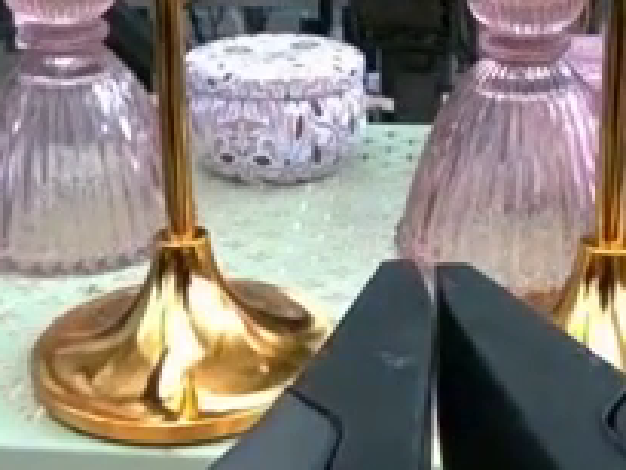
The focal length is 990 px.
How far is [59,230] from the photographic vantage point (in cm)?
27.5

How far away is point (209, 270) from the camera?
0.721 ft

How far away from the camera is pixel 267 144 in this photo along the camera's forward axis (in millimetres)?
325

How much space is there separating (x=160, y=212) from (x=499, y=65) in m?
0.105

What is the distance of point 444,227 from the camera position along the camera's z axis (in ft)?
0.888

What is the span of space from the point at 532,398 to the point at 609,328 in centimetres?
13.9

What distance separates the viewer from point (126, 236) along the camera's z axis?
0.279 metres

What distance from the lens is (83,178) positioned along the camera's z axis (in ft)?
0.897

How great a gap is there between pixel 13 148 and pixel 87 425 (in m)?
0.101

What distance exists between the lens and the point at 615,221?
0.676 feet

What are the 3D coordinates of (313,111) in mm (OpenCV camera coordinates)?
(0, -41, 325)

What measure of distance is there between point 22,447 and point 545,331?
143 mm

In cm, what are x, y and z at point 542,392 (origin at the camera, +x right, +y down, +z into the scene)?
(1.7, 1.2, 7.6)

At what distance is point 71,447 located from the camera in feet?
0.661

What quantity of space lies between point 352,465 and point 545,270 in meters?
0.203

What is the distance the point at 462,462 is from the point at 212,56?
26.2cm

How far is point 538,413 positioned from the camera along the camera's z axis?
73 mm

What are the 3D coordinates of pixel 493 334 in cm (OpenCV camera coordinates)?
(1.6, 0.8, 8.6)
